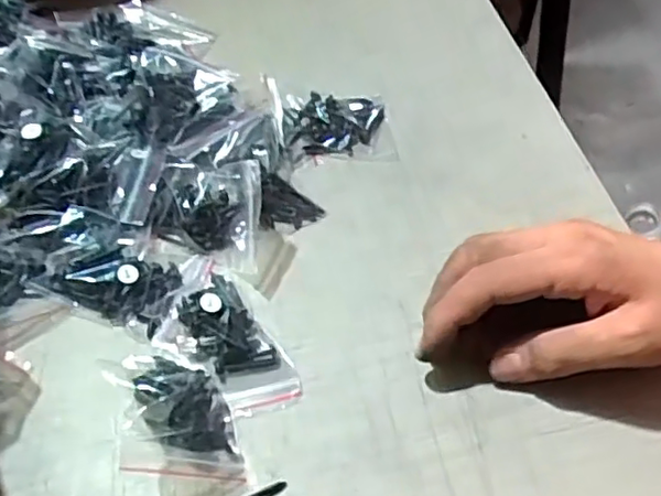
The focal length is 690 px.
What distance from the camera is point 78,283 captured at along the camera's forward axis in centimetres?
36.1

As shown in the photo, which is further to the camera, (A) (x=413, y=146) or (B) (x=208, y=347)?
(A) (x=413, y=146)

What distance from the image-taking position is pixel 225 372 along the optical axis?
34.3cm

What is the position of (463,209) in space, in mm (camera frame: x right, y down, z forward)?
(80, -23, 417)

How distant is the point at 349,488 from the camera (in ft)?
1.03

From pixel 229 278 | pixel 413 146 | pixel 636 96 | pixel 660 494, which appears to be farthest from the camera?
pixel 636 96

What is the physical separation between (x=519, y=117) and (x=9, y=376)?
1.147 feet

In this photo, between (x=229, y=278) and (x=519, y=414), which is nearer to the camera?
(x=519, y=414)

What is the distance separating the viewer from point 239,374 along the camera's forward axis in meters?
0.34

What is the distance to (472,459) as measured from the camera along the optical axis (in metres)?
0.32

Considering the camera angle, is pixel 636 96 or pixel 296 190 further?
pixel 636 96

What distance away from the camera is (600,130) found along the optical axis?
171.5 cm

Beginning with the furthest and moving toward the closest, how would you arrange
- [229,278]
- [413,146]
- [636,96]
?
[636,96], [413,146], [229,278]

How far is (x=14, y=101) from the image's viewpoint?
42.2 centimetres

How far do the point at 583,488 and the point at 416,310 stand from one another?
117 mm

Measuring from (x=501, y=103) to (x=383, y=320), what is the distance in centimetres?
20.5

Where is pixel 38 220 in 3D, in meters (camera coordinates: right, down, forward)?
(-0.161, -0.015, 0.381)

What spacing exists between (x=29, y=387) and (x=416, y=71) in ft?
1.13

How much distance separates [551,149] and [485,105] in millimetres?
60

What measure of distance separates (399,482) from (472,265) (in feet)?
0.35

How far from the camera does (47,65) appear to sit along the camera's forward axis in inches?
17.17

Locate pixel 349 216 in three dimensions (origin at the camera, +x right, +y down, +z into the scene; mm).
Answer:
(12, -19, 414)

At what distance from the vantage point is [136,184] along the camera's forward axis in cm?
39.3
